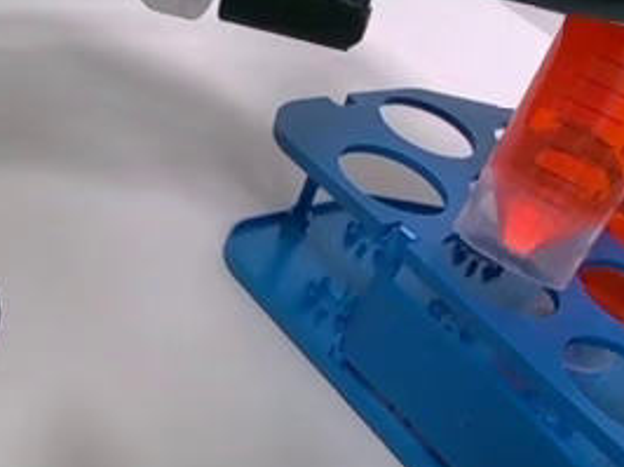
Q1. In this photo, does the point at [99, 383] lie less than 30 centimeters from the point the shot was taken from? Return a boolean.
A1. True

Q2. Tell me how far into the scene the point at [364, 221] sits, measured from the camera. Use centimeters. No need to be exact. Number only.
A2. 20

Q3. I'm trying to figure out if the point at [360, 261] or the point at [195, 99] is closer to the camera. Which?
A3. point at [360, 261]

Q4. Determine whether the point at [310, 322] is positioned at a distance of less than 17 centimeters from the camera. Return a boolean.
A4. False

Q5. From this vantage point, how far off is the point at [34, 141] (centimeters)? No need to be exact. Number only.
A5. 25

